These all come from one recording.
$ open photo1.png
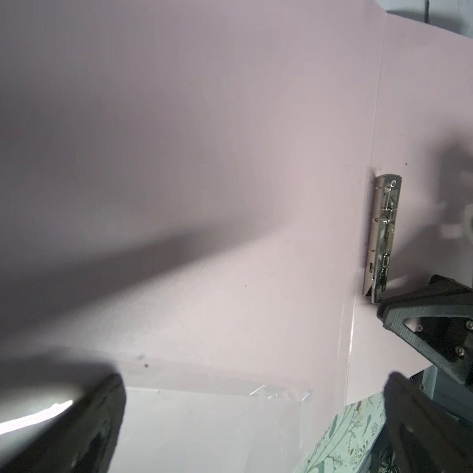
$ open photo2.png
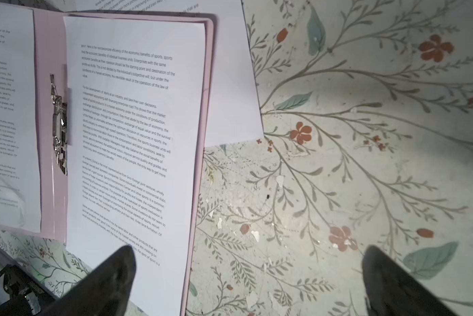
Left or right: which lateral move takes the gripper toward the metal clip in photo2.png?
Left

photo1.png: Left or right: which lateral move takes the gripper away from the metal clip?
Left

